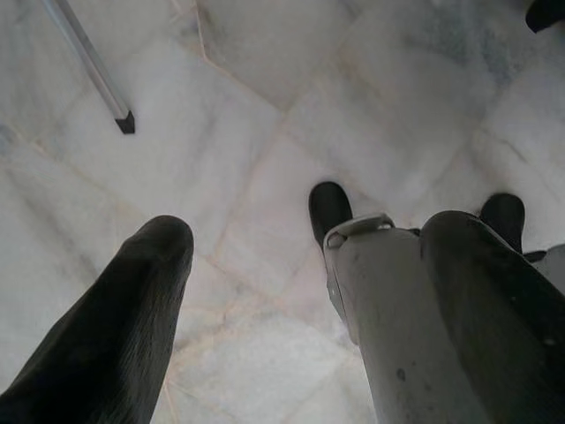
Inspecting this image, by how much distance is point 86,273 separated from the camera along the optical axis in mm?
638

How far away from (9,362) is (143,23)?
67.0cm

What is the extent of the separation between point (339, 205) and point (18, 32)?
1.981ft

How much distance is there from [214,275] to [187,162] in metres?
0.200

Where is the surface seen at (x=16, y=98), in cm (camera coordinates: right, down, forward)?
(-45.8, -19.8, 59.6)

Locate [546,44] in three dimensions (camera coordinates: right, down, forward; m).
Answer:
(0.412, -0.269, 0.556)

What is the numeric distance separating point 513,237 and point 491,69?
271mm

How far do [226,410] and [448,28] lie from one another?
75.5cm

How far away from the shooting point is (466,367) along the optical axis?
81mm

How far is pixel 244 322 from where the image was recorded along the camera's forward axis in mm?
627

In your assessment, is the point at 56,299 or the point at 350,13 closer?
the point at 350,13

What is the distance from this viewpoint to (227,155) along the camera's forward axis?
59.4cm

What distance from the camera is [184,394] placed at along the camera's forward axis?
0.645 metres

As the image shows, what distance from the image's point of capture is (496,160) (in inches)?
22.79

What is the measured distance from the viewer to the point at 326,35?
1.861 feet

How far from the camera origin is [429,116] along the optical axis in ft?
1.889

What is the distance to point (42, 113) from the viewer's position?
0.597 m

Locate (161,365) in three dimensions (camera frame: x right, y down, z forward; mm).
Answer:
(-28, 34, 79)

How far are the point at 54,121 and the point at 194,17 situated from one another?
0.297 m
